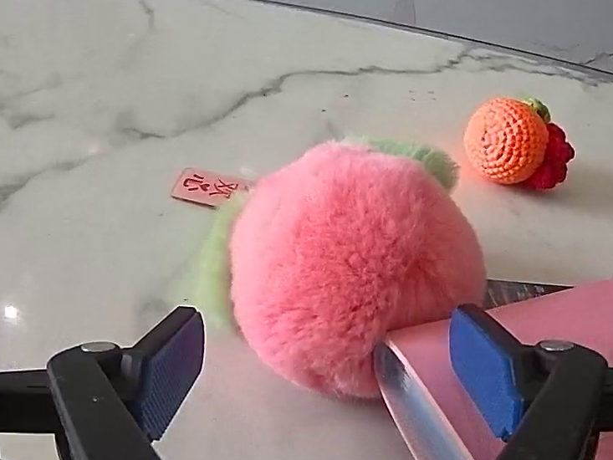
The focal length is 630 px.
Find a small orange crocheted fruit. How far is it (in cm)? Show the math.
Location: (506, 135)
Edge pixels: (498, 182), (512, 99)
Size in the image = √((512 − 498)² + (182 − 99)²) = 84 px
Physical size ≈ 4.2 cm
Distance from the camera = focal length × physical size / size in the image = 630 × 4.2 / 84 = 31.5 cm
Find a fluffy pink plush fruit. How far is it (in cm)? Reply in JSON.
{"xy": [349, 247], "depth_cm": 17.2}
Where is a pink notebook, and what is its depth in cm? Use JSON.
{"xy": [432, 391], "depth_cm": 14.9}
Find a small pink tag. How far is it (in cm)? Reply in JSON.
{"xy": [200, 187], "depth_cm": 26.2}
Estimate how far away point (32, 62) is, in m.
0.312
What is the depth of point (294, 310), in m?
0.172
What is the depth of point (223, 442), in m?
0.175
